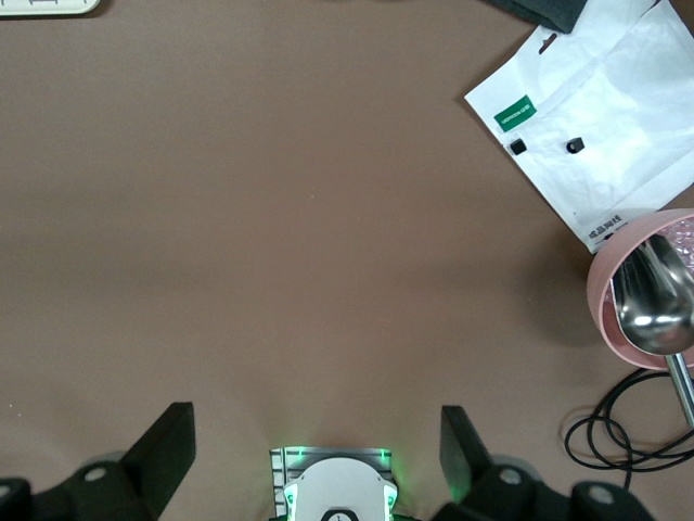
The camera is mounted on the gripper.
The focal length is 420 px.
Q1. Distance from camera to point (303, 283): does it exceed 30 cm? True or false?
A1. True

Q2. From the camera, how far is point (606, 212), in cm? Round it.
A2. 52 cm

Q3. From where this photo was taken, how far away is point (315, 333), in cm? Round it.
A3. 59 cm

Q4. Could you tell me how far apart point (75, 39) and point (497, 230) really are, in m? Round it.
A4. 0.53 m

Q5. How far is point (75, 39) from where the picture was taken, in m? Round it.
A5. 0.45 m

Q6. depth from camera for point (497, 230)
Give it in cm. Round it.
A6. 53 cm

